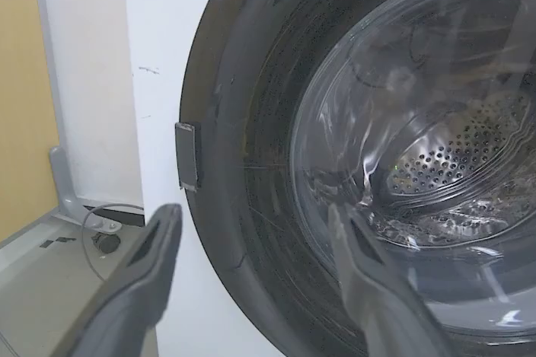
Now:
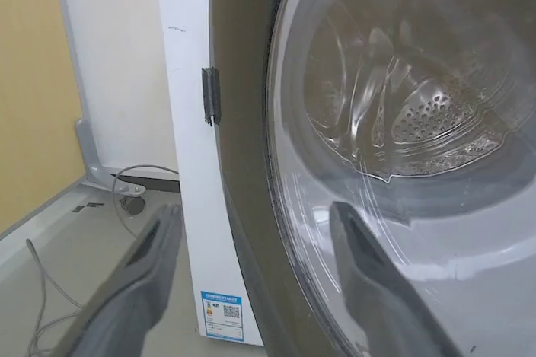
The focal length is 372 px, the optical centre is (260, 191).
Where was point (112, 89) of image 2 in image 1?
[92, 117]
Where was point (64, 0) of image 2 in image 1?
[45, 21]
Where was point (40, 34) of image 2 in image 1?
[16, 56]
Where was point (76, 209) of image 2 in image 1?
[44, 244]
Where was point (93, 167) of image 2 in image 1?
[66, 198]
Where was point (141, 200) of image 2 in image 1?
[116, 238]
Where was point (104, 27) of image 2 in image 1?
[87, 52]
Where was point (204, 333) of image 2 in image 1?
out of view
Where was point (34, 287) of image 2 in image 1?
out of view
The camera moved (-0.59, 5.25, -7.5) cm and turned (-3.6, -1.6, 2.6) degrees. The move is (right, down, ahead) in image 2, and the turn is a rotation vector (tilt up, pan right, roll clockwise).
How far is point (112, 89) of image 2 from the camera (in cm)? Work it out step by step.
In image 1: (92, 117)
Lens distortion: small
With the camera's turn undone = (92, 117) rotated by (3.6, 1.6, -2.6) degrees = (98, 101)
Shift in x = 98 - 112 = -14 px
Pixels from centre = 98 - 260 = -162 px
Depth = (focal length * move right - pixels from centre * move ahead) / shift = (372 * (-0.59) - (-162) * (-7.5)) / (-14) = (-219.48 - 1215) / (-14) = -1434.48 / (-14) = 102.5 cm
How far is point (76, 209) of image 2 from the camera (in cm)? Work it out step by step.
In image 1: (44, 244)
Lens distortion: small
With the camera's turn undone = (44, 244) rotated by (3.6, 1.6, -2.6) degrees = (61, 229)
Shift in y = 229 - 209 = 20 px
Pixels from centre = 229 - 191 = 38 px
Depth = (focal length * move down - pixels from centre * move ahead) / shift = (372 * 5.25 - 38 * (-7.5)) / 20 = (1953 - (-285)) / 20 = 2238 / 20 = 111.9 cm
